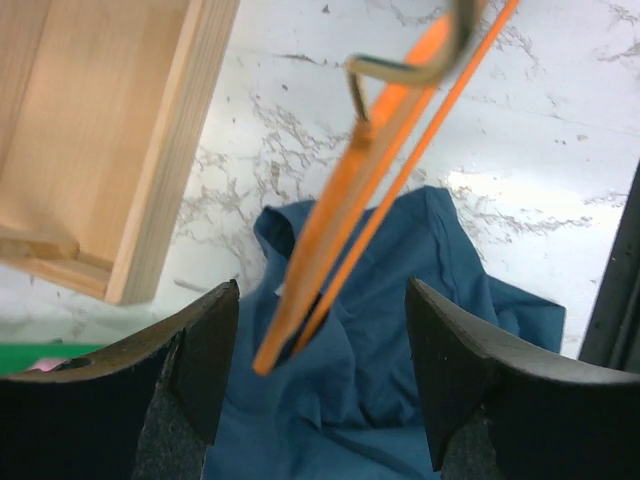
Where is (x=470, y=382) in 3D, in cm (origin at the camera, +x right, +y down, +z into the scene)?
(3.2, 3.1, 8.5)

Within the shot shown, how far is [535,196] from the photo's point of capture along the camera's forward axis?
1.097 feet

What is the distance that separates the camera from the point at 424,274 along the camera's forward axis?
1.052ft

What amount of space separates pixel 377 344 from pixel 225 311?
21.7cm

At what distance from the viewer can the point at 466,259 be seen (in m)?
0.315

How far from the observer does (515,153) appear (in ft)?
1.113

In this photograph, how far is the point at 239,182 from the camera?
385 millimetres

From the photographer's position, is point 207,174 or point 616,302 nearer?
point 616,302

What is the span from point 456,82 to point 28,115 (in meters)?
0.454

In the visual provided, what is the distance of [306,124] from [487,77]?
0.169 m

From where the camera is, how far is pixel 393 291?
1.065ft

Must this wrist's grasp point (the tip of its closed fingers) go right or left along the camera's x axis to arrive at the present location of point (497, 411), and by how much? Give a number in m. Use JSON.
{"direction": "right", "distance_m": 0.033}

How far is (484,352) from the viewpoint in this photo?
8.3 centimetres

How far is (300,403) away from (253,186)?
20.2cm

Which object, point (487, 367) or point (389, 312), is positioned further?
point (389, 312)

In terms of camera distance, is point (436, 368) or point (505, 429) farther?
point (436, 368)

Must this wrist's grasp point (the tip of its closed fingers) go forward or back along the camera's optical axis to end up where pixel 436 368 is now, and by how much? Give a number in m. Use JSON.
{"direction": "back", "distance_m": 0.038}

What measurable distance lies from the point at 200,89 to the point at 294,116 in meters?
0.094

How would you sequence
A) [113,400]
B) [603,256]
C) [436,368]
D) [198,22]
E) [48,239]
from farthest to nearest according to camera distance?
[48,239] → [198,22] → [603,256] → [436,368] → [113,400]

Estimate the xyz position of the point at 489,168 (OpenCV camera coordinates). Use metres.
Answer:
(0.144, -0.064, 0.342)

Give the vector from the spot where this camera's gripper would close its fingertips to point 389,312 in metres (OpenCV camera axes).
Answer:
(0.055, 0.041, 0.178)

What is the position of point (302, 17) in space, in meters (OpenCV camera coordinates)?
(-0.023, -0.220, 0.383)

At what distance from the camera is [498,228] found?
0.338 m

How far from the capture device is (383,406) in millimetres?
322

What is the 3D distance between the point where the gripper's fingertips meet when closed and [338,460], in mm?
191

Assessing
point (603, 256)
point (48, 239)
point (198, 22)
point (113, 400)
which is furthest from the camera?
point (48, 239)

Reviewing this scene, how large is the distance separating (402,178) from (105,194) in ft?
0.998
